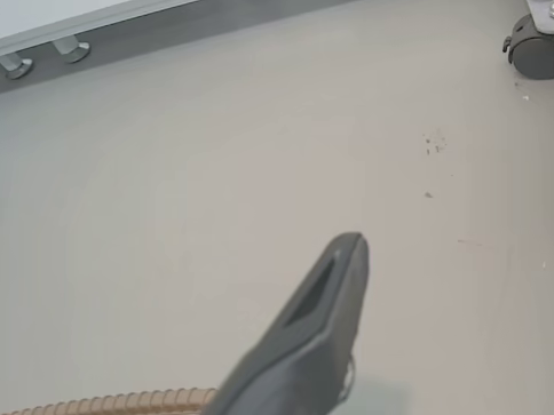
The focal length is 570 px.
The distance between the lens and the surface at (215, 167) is 61 centimeters.
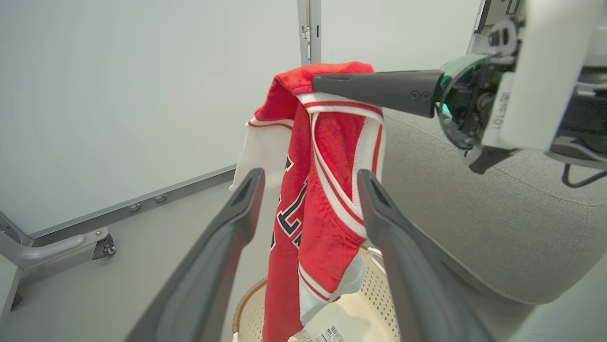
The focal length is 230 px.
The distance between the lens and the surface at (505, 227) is 38 centimeters.
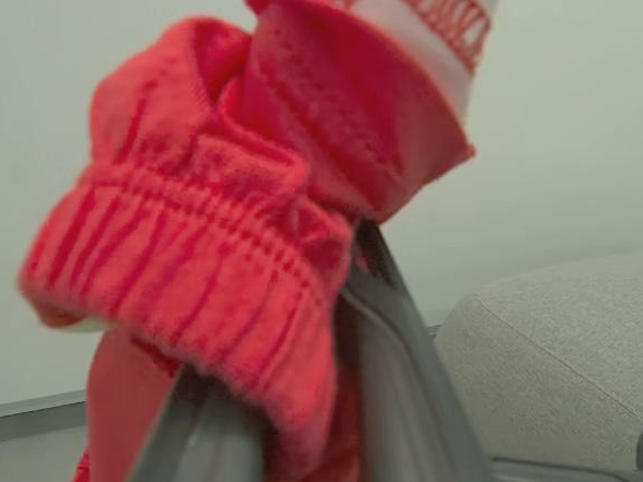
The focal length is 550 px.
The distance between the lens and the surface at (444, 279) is 105 centimeters.
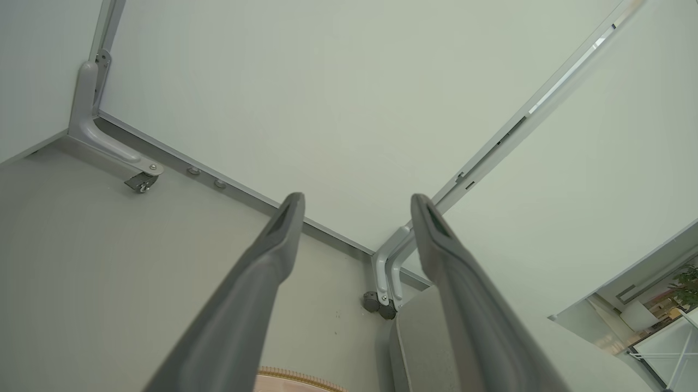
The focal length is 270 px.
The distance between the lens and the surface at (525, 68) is 68 centimeters.
